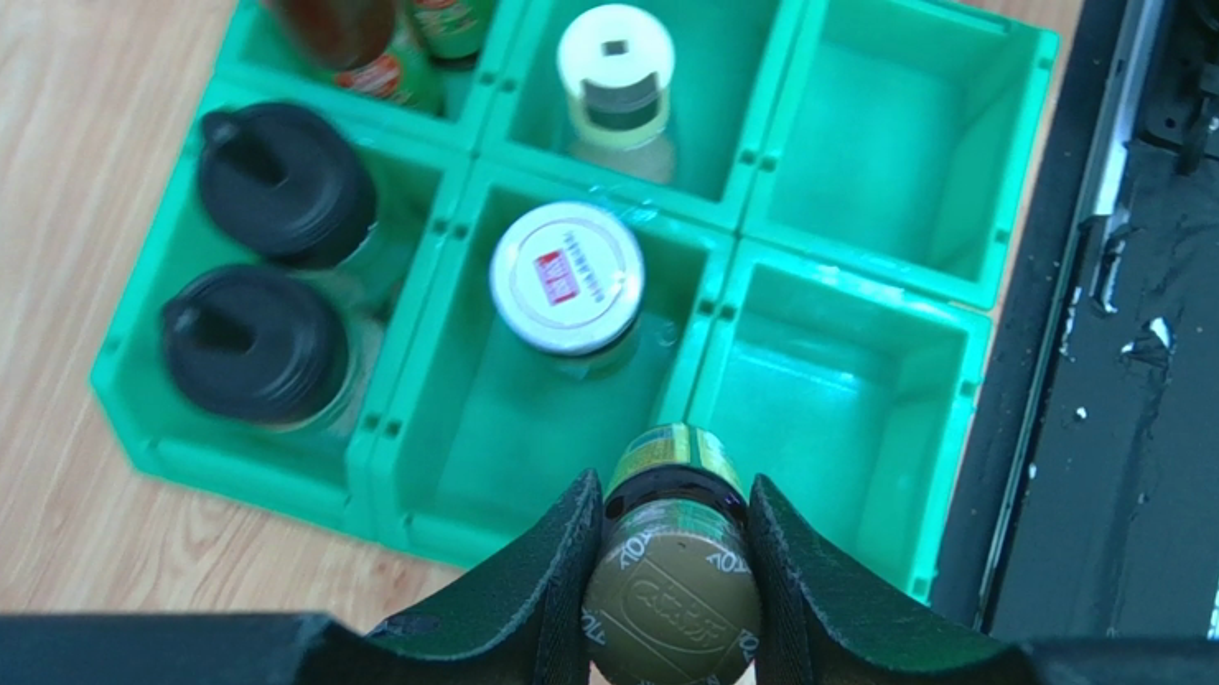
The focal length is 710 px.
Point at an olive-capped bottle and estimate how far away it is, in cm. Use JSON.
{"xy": [672, 605], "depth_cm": 10.9}
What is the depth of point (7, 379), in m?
0.36
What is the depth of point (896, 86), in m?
0.41
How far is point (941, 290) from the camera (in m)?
0.32
